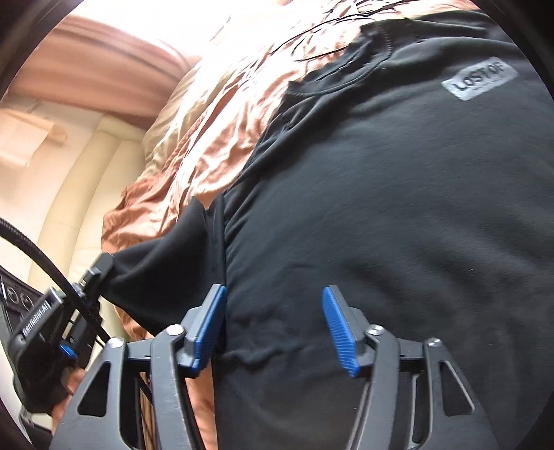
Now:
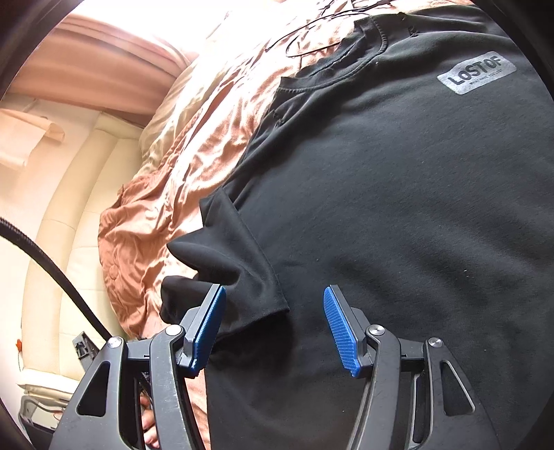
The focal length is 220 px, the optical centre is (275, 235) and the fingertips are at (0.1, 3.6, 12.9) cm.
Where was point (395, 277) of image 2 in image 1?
[405, 277]
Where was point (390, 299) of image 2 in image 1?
[400, 298]
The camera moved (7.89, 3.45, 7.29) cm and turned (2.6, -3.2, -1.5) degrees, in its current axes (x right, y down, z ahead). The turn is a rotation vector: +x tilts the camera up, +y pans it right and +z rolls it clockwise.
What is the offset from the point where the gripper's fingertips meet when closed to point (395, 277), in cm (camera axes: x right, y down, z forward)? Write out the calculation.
Same point in image 1: (405, 277)
Lens distortion: too large to triangulate
Depth by eye ≈ 12.7 cm
Right of the camera ≈ 7.9 cm
Down from the camera ≈ 2.7 cm
Offset = (right, down, depth) - fingertips = (7.9, 2.7, 12.7) - (0.1, 3.6, 12.9) = (7.8, -0.9, -0.2) cm
Between the fingers? no
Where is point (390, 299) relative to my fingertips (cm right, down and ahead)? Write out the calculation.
Same point in image 1: (400, 298)
Lens distortion: too large to triangulate
Depth by eye ≈ 12.6 cm
Right of the camera ≈ 7.5 cm
Down from the camera ≈ 4.2 cm
Offset = (right, down, depth) - fingertips = (7.5, 4.2, 12.6) - (0.1, 3.6, 12.9) = (7.4, 0.6, -0.3) cm
Between the fingers? no
